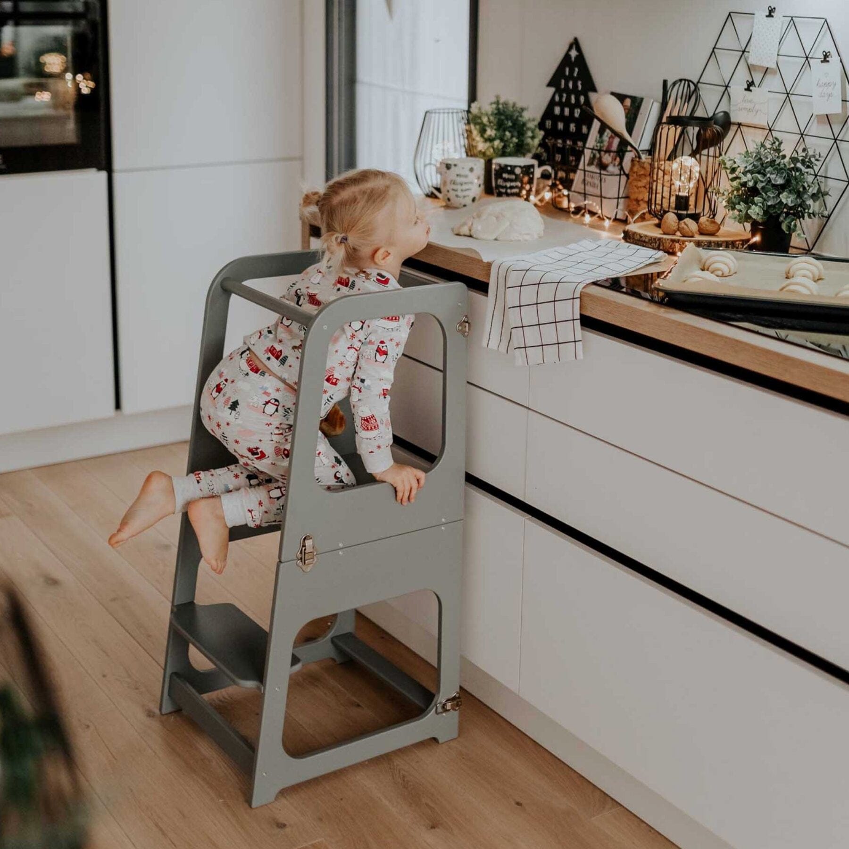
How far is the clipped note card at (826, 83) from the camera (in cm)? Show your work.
Edges: (830, 58), (831, 115)
Physical size ≈ 10.1 cm
Apparent size = √((831 − 830)² + (115 − 58)²) = 57 px
Focal length ≈ 1150 px
Depth = focal length × physical size ÷ apparent size = 1150 × 10.1 ÷ 57 = 203.8 cm
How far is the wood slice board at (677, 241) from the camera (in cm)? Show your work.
Edges: (622, 233), (747, 244)
Physical size ≈ 22.4 cm
Apparent size = √((747 − 622)² + (244 − 233)²) = 125 px
Depth = focal length × physical size ÷ apparent size = 1150 × 22.4 ÷ 125 = 206.1 cm
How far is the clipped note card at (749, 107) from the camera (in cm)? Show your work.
Edges: (754, 87), (754, 126)
Physical size ≈ 7.7 cm
Apparent size = 126 − 87 = 39 px
Depth = focal length × physical size ÷ apparent size = 1150 × 7.7 ÷ 39 = 227.1 cm
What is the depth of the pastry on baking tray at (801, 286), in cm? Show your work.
Edges: (782, 285), (817, 290)
Physical size ≈ 5.3 cm
Apparent size = √((817 − 782)² + (290 − 285)²) = 35 px
Depth = focal length × physical size ÷ apparent size = 1150 × 5.3 ÷ 35 = 174.1 cm
